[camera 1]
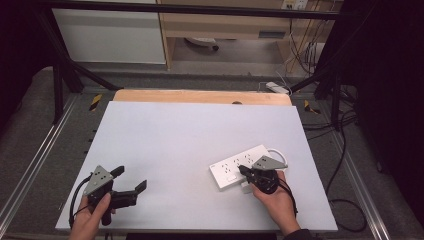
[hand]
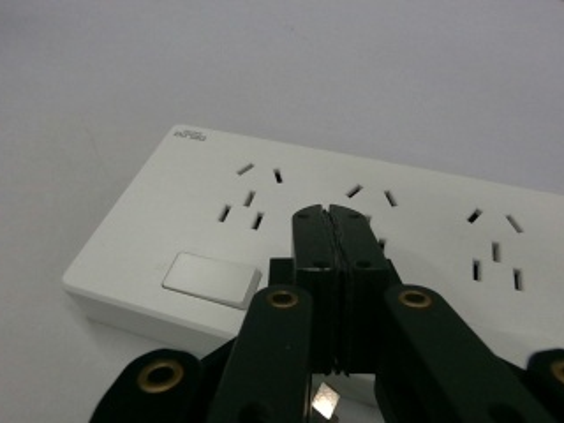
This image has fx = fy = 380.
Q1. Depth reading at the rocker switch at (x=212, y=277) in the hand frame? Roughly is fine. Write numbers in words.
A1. Twelve centimetres.

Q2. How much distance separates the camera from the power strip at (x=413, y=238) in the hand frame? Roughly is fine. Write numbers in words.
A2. Thirteen centimetres.

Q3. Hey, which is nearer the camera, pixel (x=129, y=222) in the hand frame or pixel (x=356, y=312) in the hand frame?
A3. Pixel (x=356, y=312) in the hand frame.

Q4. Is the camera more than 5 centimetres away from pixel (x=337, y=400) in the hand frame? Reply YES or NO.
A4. YES.

